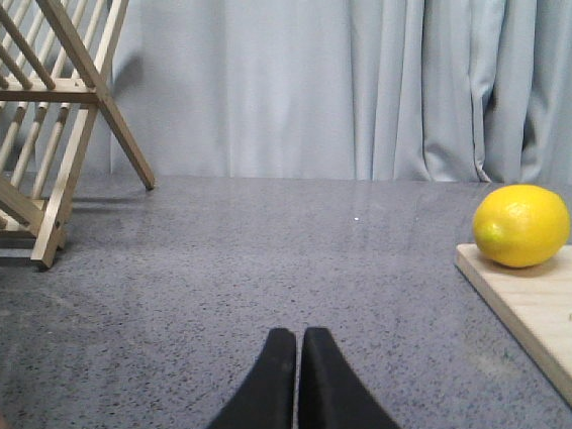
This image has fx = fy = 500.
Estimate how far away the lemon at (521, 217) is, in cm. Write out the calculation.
Physical span ≈ 6.7 cm
Edge pixels: (521, 184), (521, 267)
Apparent span = 267 - 184 = 83 px
Distance = focal length × physical span / apparent span = 500 × 6.7 / 83 = 40.4 cm
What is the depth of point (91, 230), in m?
0.52
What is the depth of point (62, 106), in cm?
51.3
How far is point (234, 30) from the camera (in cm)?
71.3
